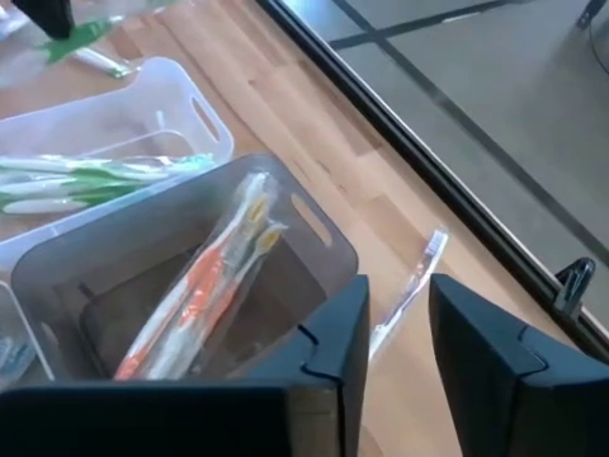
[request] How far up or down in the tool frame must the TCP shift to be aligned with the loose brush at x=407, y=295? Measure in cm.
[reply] Move the gripper 14.4 centimeters down.
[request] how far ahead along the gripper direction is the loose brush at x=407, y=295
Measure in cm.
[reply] 24.8 centimeters or so.
